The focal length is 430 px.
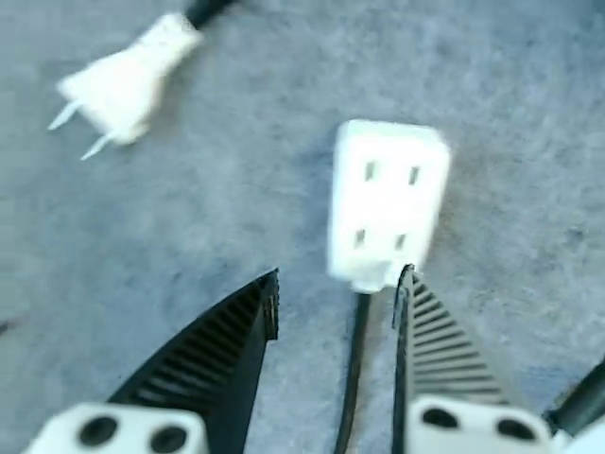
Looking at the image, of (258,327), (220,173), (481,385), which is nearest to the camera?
(481,385)

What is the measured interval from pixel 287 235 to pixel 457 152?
66 millimetres

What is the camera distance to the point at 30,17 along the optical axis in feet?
0.447

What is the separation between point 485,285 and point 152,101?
0.448 feet

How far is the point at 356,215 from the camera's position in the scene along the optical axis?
0.481 ft

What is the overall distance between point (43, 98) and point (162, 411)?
0.122 metres

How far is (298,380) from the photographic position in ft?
0.602

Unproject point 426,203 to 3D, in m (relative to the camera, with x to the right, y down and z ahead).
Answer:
(0.042, -0.009, 0.144)

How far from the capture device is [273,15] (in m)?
0.132

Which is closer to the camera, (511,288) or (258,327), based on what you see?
(258,327)

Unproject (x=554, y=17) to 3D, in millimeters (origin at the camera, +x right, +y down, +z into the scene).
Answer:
(75, -63, 126)

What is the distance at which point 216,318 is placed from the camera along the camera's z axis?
4.28 inches

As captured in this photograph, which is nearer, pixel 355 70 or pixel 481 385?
pixel 481 385

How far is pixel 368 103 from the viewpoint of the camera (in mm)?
140

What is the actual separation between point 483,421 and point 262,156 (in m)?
0.105

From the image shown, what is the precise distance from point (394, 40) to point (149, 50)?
0.253ft

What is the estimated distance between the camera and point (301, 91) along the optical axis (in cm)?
13.9

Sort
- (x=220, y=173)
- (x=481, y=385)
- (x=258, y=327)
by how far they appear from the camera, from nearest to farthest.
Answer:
1. (x=481, y=385)
2. (x=258, y=327)
3. (x=220, y=173)

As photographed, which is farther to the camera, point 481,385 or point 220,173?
point 220,173

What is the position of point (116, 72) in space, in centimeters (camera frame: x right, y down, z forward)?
(-5.9, -5.1, 13.8)

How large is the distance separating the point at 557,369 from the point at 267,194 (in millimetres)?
137

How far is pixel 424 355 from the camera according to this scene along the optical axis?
9.3 centimetres

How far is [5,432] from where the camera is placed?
21.5 centimetres
